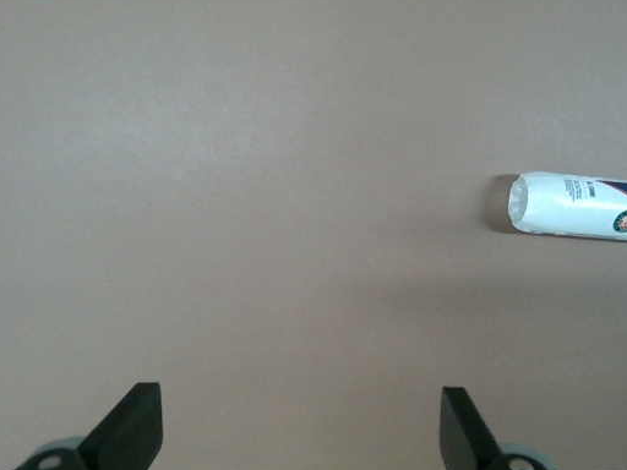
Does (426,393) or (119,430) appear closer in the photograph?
(119,430)

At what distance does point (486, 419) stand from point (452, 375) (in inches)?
3.24

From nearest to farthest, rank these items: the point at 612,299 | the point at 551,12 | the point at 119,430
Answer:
the point at 119,430 < the point at 551,12 < the point at 612,299

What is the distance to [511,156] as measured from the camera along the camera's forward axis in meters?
0.603

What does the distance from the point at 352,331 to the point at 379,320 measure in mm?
39

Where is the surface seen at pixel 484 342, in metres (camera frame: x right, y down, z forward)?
(0.233, 0.146, 0.636)

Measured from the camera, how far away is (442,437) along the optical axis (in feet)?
0.479

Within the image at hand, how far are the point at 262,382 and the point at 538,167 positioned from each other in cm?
46.6

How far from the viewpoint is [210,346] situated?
647 mm

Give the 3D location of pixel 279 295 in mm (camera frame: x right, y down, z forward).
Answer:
(-44, 81, 635)

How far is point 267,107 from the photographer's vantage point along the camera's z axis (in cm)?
60.3

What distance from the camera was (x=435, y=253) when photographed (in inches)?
24.49

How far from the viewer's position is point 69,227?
0.631 metres

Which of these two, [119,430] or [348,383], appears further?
[348,383]

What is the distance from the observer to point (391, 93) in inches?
23.49

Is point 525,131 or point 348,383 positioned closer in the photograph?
point 525,131

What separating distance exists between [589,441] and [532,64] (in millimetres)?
524

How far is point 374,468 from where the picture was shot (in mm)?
663

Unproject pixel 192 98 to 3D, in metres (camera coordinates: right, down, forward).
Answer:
(-0.152, -0.173, 0.605)

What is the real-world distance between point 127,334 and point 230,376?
149 millimetres

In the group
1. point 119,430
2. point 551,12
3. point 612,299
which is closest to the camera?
point 119,430

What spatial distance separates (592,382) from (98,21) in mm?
806

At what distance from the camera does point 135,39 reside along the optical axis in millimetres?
597
